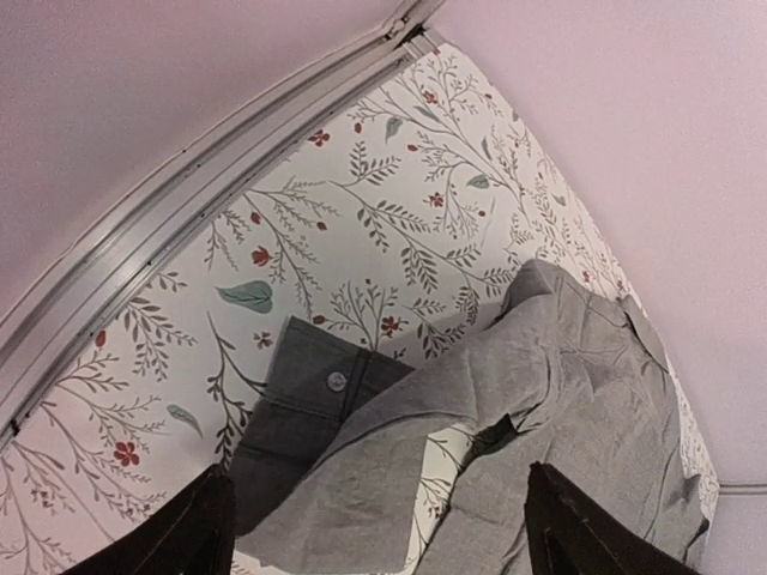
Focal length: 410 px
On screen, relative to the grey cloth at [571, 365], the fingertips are lower.
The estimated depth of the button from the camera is 24 centimetres.
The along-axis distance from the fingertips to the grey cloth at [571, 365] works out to 24 centimetres.
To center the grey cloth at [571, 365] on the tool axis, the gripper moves 19 centimetres to the right and 15 centimetres down.
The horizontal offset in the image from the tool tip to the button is 3 centimetres to the left.
